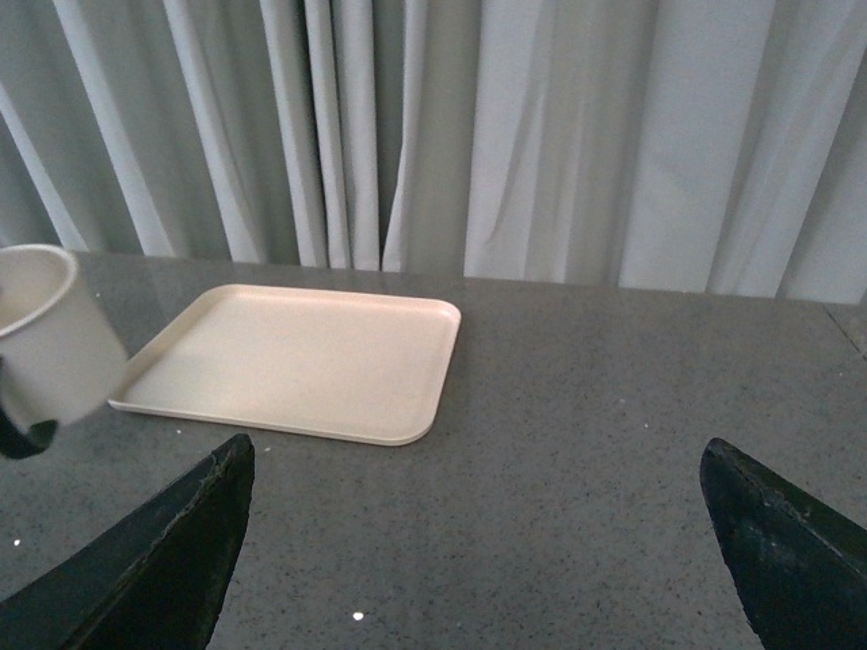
Current distance from fingertips to the mug seen at (x=61, y=351)?

35.6 centimetres.

